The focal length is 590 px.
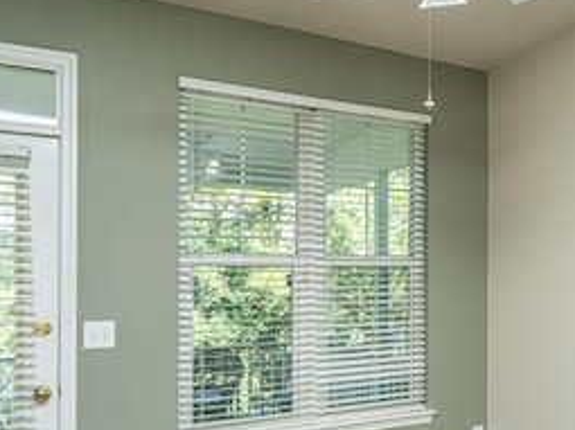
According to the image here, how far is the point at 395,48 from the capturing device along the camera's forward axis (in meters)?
3.46

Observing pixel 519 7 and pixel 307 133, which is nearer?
pixel 519 7

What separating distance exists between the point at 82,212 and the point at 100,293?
0.37m

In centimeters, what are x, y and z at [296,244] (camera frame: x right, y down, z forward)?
(7, 17, 322)

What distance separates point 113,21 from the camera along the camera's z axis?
3.07 meters

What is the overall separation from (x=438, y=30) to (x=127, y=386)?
7.74ft

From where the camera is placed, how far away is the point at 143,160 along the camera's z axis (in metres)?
3.03

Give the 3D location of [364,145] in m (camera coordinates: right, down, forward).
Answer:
(0.46, -0.38, 3.41)

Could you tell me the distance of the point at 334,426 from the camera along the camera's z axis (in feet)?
10.3

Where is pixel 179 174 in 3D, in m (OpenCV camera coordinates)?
(-0.48, -0.17, 3.07)

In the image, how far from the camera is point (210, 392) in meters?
3.01

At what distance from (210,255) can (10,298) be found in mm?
854

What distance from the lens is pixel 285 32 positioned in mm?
3309

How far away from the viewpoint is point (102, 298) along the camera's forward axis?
290 cm

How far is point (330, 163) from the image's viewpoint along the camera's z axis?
10.9 feet

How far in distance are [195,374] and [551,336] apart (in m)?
1.89

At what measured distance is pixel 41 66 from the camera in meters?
2.96

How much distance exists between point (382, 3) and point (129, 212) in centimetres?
154

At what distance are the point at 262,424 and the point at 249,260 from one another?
0.86 meters
